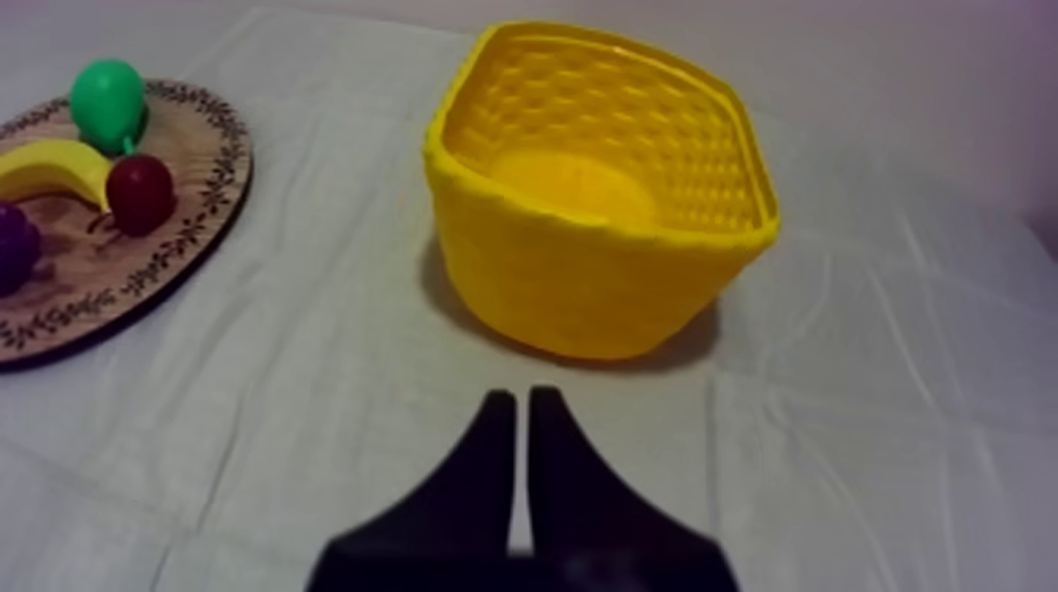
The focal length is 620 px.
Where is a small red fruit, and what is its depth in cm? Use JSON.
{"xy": [140, 197], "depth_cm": 31.1}
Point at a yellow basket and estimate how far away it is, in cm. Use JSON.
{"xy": [611, 247], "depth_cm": 25.7}
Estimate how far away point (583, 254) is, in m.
0.26
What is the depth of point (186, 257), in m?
0.31
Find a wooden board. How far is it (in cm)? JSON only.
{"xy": [107, 274], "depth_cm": 29.7}
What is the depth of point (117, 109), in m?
0.35
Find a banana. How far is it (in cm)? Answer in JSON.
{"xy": [52, 166], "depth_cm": 31.5}
